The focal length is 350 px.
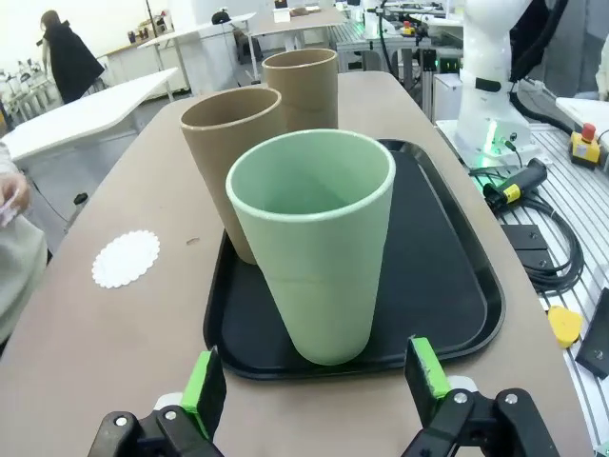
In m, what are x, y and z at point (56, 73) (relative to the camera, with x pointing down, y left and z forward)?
(-1.623, 2.555, 2.645)

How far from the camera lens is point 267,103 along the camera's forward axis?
286 millimetres

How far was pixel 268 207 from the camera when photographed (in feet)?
0.72

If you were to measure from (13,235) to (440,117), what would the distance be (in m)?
2.17

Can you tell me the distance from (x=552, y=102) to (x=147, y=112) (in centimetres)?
450.0

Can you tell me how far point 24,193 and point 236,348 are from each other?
0.43 metres

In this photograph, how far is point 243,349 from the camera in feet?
0.91

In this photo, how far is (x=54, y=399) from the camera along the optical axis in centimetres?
24.4

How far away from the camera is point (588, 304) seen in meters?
0.39

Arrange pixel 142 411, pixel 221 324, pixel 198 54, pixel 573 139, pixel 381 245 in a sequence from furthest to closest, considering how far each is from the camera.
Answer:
pixel 198 54 → pixel 573 139 → pixel 221 324 → pixel 142 411 → pixel 381 245

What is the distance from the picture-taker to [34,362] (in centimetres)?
27.7

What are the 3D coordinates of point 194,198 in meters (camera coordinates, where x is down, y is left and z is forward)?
(-0.044, 0.151, 0.462)

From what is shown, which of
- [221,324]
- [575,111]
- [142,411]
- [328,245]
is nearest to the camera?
[328,245]

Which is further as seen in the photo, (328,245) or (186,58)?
(186,58)

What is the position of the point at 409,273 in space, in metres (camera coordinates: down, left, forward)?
(0.041, -0.101, 0.315)

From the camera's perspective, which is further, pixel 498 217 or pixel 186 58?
pixel 186 58

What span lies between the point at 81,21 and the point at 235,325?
5.73 metres

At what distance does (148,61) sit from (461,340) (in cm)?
415.6

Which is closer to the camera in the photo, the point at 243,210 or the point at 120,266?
the point at 243,210

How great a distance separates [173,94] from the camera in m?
3.81

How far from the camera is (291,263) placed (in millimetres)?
165

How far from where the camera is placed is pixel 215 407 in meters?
0.11

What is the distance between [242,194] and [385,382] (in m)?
0.17
